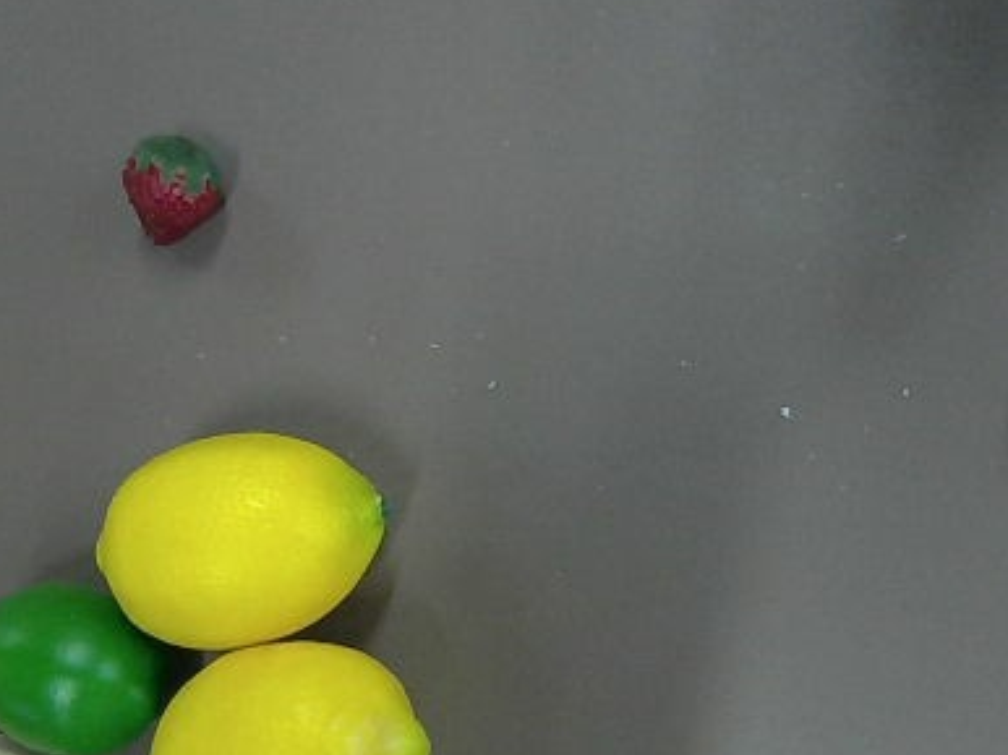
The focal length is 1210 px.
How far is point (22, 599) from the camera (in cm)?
38.7
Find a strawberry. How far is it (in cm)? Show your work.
Pixel: (173, 186)
Opposite edges: (131, 205), (213, 164)
Size in the image = sqrt((213 - 131)^2 + (205 - 164)^2) = 92 px
Physical size ≈ 3.1 cm
Distance from the camera = focal length * physical size / size in the image = 1210 * 3.1 / 92 = 40.8 cm
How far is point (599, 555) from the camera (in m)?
0.392
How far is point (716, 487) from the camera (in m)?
0.387
